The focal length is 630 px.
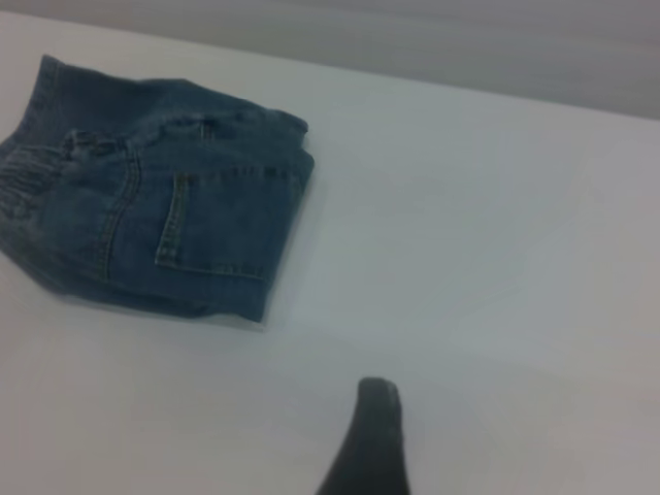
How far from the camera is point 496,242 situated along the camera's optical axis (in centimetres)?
56.6

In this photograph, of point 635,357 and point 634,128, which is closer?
point 635,357

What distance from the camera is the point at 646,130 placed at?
0.67 metres

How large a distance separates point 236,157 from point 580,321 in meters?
0.34

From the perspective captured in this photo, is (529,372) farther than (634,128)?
No

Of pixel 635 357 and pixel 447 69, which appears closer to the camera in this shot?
pixel 635 357

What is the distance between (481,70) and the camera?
2.403ft

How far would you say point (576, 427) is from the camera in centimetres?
45.6

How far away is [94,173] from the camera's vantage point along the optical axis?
58.4cm

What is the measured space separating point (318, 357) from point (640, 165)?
1.292ft

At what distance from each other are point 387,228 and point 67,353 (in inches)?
11.33

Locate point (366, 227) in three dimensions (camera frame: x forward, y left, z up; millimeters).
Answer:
(576, -39, 24)

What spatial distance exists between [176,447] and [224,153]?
28.4 cm

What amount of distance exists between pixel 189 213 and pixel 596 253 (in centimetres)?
36.2

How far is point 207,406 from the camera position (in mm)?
460

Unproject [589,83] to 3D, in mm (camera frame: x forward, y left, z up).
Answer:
(711, -297, 192)

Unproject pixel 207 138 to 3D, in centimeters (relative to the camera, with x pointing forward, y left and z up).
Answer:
(61.8, 11.5, 11.3)

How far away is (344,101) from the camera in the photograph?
69.7cm

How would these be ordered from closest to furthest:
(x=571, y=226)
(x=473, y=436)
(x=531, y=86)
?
(x=473, y=436) < (x=571, y=226) < (x=531, y=86)

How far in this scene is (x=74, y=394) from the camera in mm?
464

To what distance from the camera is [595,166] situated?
2.079ft

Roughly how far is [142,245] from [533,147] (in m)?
0.40

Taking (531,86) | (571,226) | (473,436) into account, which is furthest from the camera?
(531,86)
